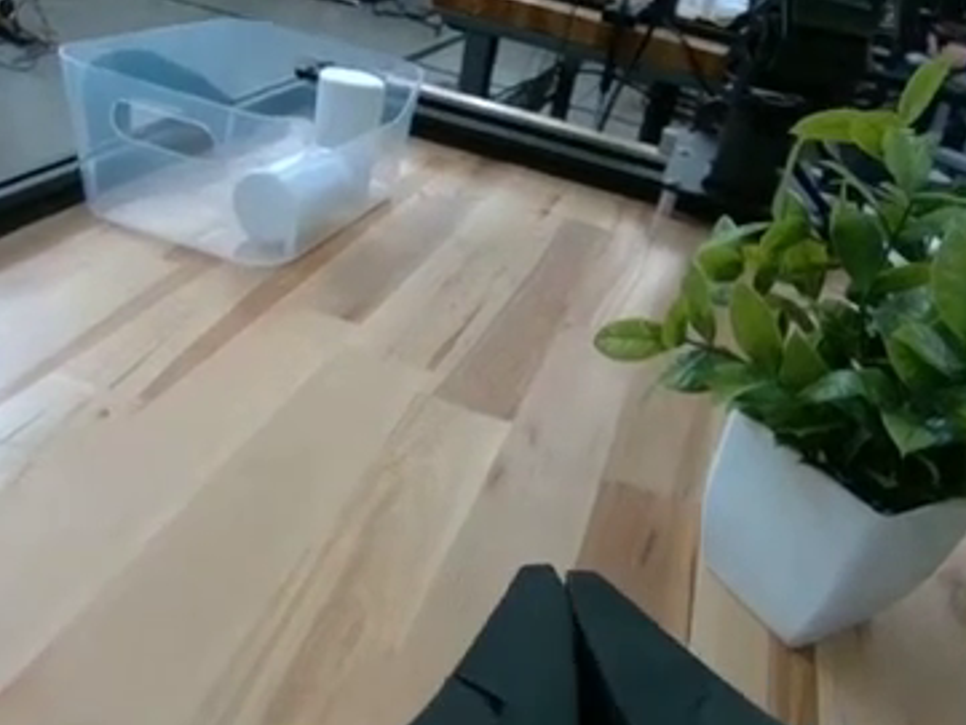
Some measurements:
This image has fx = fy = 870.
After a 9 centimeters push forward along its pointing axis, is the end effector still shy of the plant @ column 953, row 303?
Yes
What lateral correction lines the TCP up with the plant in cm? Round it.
Right by 11 centimeters
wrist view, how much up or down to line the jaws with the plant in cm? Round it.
Up by 2 centimeters
